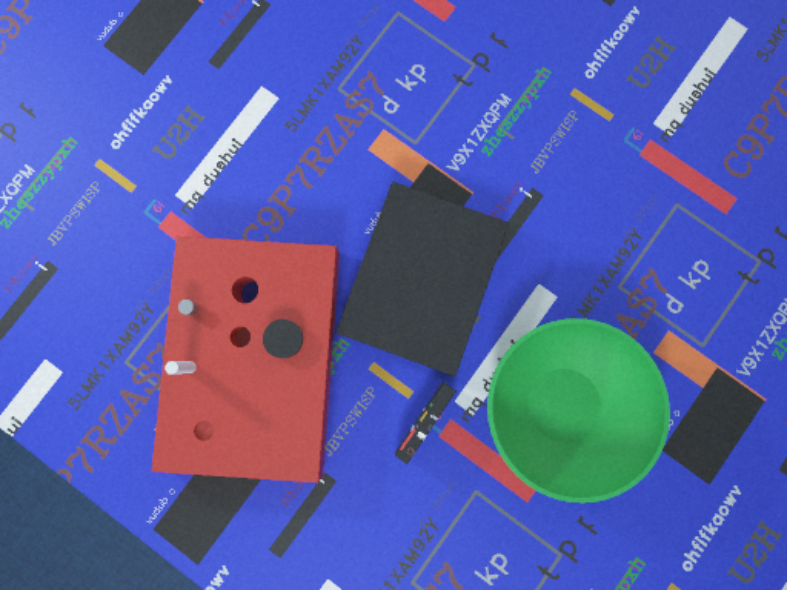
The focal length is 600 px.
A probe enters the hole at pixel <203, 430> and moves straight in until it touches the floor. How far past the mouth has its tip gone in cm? 0.4
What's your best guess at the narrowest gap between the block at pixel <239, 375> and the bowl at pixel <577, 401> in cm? 12.0
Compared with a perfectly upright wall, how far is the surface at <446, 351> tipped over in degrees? 90
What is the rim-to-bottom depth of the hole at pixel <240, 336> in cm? 1.7
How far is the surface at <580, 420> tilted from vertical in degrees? 90
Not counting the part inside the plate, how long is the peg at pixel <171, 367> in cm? 3.8
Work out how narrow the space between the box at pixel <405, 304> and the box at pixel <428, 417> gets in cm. 0.7
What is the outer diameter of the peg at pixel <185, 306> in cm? 1.1
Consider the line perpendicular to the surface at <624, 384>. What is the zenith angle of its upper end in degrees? 36
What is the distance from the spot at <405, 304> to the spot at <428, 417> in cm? 8.6
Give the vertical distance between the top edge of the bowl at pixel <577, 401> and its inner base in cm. 3.6
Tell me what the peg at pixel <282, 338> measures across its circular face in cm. 2.9
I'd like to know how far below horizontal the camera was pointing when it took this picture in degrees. 84
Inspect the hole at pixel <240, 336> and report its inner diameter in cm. 1.6
